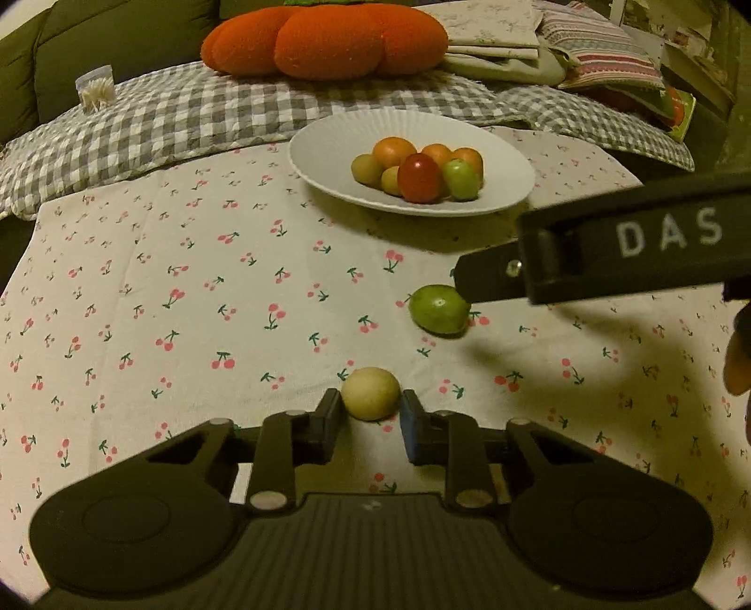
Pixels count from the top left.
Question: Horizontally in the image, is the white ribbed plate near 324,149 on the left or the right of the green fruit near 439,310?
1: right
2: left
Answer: 2

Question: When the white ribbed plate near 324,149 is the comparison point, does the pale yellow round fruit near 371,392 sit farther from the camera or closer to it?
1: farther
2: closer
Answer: 2

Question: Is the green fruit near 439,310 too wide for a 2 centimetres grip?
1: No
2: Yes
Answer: 2

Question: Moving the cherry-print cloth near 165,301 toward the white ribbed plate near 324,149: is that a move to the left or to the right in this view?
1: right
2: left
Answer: 1

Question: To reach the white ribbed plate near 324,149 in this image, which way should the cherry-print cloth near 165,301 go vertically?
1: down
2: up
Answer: 2

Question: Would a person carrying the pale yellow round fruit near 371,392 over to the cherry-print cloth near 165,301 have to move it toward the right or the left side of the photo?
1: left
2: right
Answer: 1

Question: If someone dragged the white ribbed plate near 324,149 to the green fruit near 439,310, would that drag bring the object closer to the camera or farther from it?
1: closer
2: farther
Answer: 1

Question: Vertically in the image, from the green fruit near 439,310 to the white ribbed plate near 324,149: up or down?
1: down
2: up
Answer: 2

